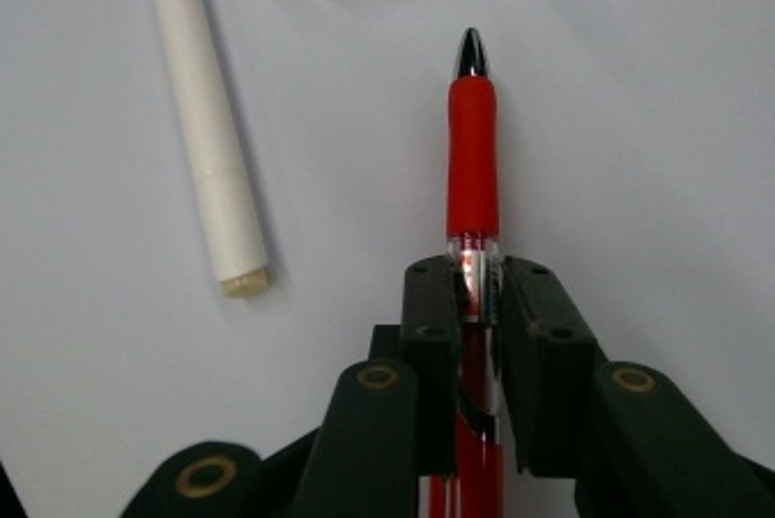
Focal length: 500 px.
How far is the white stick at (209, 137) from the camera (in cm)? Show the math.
True size ~ 1.2 cm
Opposite edges: (186, 143), (236, 132)
Apparent size = sqrt((236 - 186)**2 + (143 - 132)**2) = 51 px
Distance = focal length * true size / apparent size = 500 * 1.2 / 51 = 11.8 cm
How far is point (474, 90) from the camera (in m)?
0.101
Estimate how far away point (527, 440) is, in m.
0.075
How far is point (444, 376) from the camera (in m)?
0.072
